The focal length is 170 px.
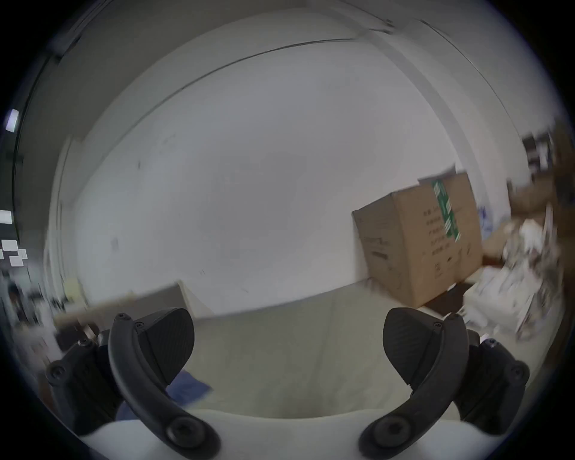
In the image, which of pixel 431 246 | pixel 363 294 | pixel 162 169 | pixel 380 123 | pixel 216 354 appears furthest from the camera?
pixel 162 169

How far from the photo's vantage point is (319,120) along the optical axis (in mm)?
1208

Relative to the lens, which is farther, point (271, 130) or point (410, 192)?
point (271, 130)

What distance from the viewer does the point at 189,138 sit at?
136.8cm

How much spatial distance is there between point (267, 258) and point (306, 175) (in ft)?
2.231

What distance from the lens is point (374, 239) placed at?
34.73 inches

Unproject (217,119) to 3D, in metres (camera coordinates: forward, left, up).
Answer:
(1.340, 0.679, 1.084)

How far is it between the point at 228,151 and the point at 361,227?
3.967 feet

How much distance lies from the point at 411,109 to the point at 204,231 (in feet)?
7.387

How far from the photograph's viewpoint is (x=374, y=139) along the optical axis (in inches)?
45.03

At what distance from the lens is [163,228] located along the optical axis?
1.346 meters

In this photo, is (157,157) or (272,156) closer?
(272,156)

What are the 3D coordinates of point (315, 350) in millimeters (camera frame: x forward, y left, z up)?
(543, -107, -459)

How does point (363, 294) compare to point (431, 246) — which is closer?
point (431, 246)

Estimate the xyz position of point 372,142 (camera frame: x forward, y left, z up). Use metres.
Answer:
(1.147, -0.684, 0.707)

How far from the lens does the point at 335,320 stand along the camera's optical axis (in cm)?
72.4

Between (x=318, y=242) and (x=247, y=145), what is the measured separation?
96.9cm

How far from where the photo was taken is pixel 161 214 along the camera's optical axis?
1354 millimetres

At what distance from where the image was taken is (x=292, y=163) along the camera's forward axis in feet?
4.038

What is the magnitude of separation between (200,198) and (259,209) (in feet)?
1.784

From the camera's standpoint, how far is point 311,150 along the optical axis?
1.213 metres

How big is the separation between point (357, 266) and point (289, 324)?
0.648 meters

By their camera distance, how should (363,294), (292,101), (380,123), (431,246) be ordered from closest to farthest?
(431,246), (363,294), (380,123), (292,101)
